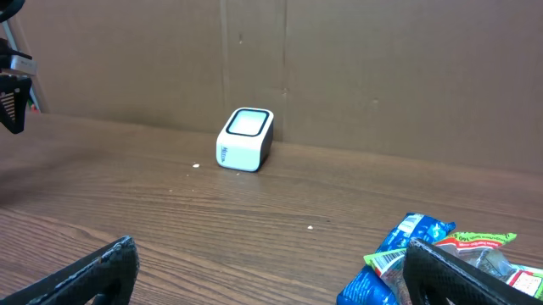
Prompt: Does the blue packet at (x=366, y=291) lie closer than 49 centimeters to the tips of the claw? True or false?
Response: True

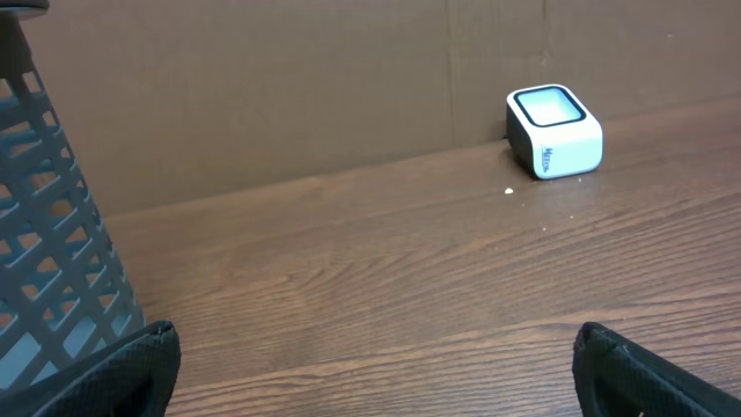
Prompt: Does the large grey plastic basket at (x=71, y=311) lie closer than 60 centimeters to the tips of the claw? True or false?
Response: True

